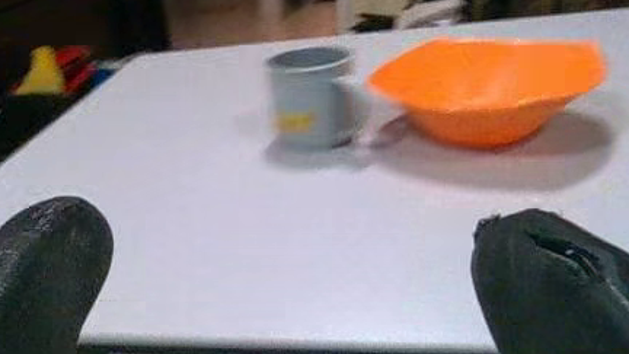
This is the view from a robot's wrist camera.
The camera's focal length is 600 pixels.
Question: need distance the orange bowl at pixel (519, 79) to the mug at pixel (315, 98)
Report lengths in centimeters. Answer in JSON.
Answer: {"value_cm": 20.3}

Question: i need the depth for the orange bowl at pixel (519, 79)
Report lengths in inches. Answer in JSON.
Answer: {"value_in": 21.6}

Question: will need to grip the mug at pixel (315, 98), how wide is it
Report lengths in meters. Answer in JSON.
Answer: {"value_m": 0.070}

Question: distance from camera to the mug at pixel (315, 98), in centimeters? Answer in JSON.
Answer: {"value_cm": 49.6}

